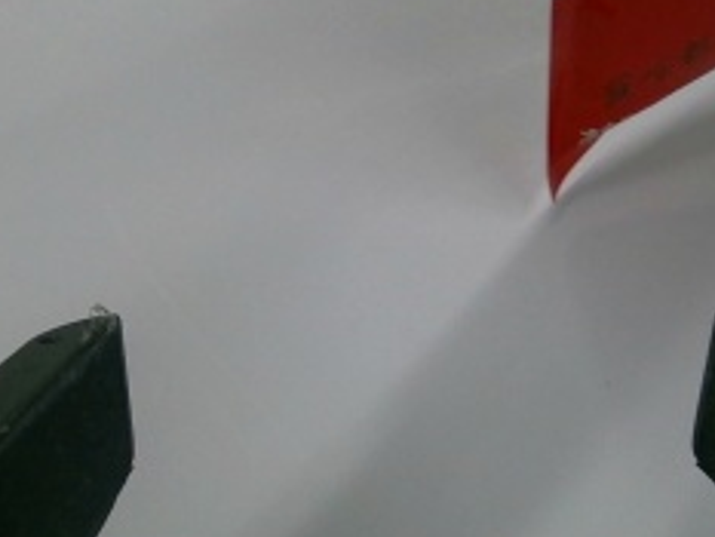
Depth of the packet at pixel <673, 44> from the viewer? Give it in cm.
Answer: 20.0 cm.
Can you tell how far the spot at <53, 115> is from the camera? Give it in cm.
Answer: 25.5 cm.
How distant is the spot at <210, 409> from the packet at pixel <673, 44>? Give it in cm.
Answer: 16.9 cm.
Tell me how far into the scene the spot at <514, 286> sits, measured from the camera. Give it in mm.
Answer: 200 mm.
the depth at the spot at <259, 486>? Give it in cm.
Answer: 16.1 cm.
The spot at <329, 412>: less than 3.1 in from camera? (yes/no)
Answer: No.
